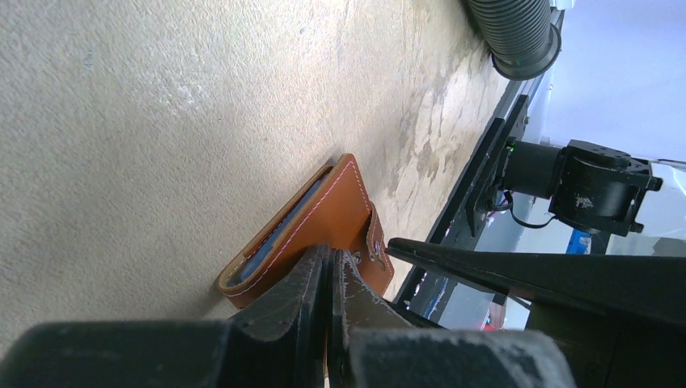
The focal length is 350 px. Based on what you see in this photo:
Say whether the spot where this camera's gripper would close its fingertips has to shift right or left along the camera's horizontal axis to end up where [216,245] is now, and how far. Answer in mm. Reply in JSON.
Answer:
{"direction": "left", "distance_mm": 39}

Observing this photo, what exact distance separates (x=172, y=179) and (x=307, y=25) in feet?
0.242

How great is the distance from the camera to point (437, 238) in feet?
1.120

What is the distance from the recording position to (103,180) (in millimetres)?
87

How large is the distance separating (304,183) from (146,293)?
7.3cm

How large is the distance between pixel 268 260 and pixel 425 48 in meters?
0.160

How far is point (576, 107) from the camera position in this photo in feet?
2.085

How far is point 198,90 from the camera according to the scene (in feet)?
0.332

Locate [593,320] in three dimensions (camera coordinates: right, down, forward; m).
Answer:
(0.092, 0.046, 0.129)

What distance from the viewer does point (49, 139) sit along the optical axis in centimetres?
7.6

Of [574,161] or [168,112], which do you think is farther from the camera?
[574,161]

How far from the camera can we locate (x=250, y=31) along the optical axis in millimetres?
110

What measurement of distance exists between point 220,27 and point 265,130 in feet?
0.120

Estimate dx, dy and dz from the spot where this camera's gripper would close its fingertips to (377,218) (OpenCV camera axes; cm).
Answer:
(2.3, -1.3, 3.8)

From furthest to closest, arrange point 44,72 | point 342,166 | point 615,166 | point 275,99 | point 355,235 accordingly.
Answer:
point 615,166 > point 355,235 > point 342,166 > point 275,99 > point 44,72

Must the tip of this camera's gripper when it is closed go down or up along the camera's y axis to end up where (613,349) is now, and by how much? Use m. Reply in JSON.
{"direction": "down", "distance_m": 0.029}

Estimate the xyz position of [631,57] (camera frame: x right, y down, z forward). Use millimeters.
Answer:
(439, -216, 533)

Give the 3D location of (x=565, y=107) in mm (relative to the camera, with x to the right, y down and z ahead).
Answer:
(406, -169, 646)

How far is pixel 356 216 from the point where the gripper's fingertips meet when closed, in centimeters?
3.0

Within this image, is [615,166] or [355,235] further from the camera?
[615,166]

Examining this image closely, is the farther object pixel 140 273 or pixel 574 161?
pixel 574 161

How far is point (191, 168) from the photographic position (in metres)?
0.107

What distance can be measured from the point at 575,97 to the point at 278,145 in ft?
2.219

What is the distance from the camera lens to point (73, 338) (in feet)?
0.104

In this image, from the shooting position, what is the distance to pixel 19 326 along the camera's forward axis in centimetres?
8.2

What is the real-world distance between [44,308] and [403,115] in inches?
7.23

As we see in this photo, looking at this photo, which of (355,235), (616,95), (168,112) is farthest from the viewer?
(616,95)
